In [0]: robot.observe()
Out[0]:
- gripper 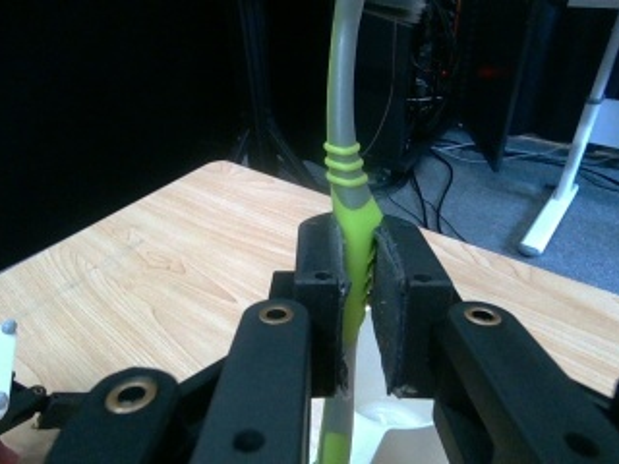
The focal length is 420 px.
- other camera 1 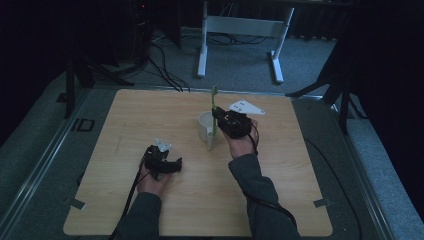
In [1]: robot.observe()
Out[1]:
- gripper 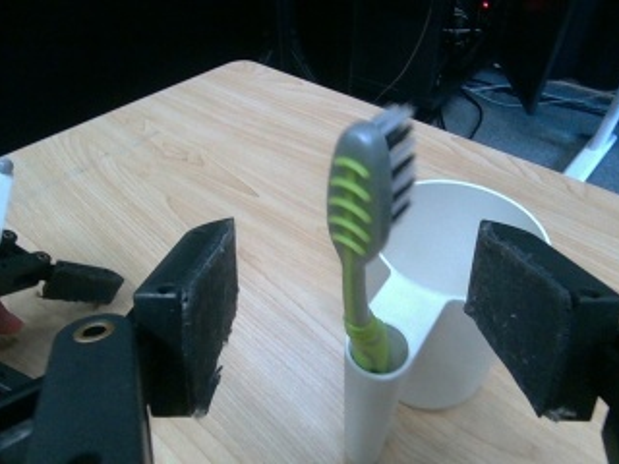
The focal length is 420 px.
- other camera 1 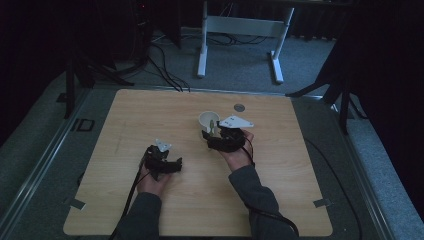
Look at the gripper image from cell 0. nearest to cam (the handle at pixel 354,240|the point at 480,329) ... the point at 480,329
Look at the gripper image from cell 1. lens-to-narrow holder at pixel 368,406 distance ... 15 centimetres
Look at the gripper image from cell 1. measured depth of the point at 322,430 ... 21 centimetres
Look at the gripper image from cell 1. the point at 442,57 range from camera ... 152 centimetres
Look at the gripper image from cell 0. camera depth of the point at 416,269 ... 8 centimetres
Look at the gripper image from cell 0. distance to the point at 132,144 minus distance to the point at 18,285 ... 73 centimetres
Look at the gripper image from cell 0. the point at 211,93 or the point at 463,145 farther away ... the point at 463,145
